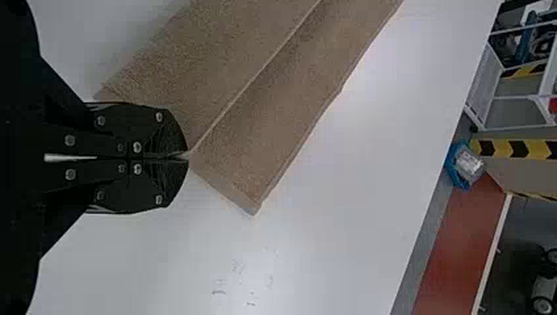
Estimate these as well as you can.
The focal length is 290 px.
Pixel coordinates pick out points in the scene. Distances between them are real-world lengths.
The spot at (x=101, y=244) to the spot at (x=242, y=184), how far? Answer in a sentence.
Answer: The estimated distance from the spot at (x=242, y=184) to the spot at (x=101, y=244) is 141 mm.
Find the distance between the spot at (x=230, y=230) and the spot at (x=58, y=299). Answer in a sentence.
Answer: distance from the spot at (x=230, y=230) to the spot at (x=58, y=299) is roughly 160 mm
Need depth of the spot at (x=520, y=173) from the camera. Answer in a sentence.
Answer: The z-distance from the camera to the spot at (x=520, y=173) is 2064 mm.
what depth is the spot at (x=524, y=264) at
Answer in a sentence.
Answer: From the lens, the spot at (x=524, y=264) is about 2864 mm away.
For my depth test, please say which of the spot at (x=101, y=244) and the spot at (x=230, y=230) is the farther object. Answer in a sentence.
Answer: As for the spot at (x=101, y=244) and the spot at (x=230, y=230), the farther away is the spot at (x=230, y=230).
